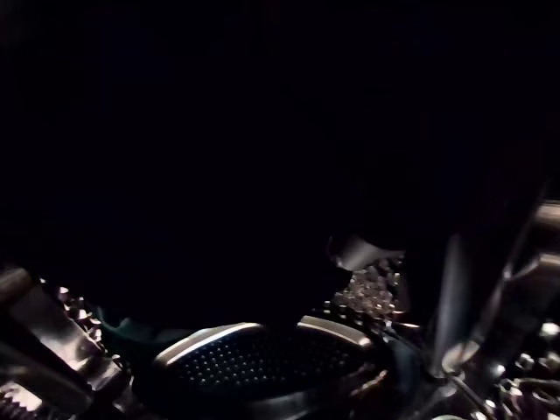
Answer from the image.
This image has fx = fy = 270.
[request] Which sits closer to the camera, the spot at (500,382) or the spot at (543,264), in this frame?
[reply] The spot at (543,264).
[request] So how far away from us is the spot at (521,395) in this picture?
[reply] 98mm.
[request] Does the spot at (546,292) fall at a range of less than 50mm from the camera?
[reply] No.
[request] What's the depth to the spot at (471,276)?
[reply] 71mm.
